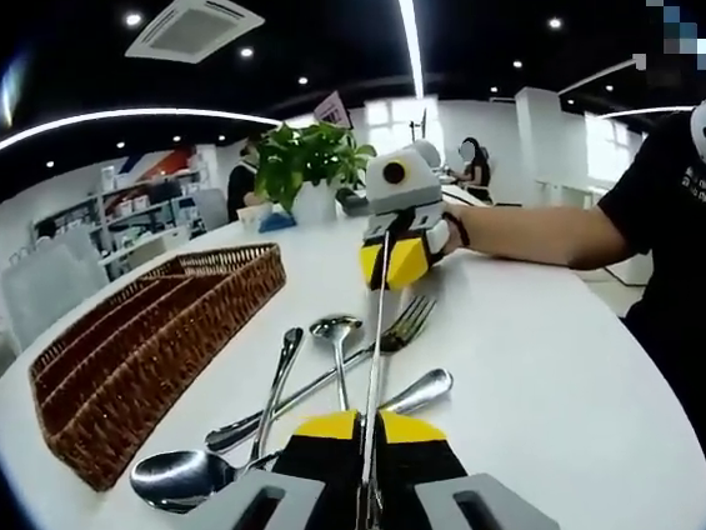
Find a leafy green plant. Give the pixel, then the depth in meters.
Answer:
(313,165), 0.673 meters

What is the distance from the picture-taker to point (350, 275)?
339 millimetres

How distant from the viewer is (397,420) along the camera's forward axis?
3.38 inches

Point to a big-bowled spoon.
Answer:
(175, 478)

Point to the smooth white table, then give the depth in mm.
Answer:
(544, 396), 112 mm

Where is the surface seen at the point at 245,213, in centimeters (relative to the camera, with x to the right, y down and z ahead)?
(-36.3, -17.8, 83.0)

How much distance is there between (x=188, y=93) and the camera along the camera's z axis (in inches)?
100.65

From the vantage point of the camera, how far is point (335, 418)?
89 millimetres

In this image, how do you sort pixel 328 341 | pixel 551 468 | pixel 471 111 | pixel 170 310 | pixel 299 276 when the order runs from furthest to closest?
pixel 471 111, pixel 299 276, pixel 170 310, pixel 328 341, pixel 551 468

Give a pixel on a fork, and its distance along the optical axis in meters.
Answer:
(409, 323), 0.208 meters

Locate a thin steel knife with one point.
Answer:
(376,334)

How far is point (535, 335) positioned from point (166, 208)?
405.4 cm

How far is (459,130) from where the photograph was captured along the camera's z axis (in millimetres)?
3925

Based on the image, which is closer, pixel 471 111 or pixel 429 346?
pixel 429 346

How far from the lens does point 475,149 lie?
235.2 centimetres

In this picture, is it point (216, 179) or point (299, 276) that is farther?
point (216, 179)

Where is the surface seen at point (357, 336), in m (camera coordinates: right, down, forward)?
(0.004, 0.058, 0.210)

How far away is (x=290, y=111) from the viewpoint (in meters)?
4.176

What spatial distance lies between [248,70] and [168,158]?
2267 mm

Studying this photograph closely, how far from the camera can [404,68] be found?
3.137 meters

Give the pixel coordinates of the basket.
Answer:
(144, 346)

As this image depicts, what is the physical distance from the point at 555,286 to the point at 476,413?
20.2 cm

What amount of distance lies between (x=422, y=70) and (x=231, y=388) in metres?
4.452
